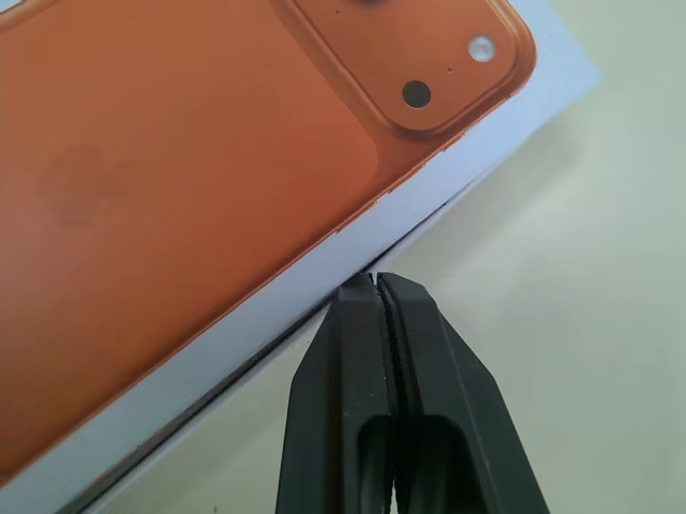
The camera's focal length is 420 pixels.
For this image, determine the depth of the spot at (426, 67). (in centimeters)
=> 9.7 cm
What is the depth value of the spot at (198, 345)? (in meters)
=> 0.085 m
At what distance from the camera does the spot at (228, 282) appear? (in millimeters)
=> 91 mm
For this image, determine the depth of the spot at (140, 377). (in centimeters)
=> 8.5 cm
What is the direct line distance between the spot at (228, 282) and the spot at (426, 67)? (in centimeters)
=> 6.6 cm
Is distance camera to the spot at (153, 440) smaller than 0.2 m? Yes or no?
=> yes
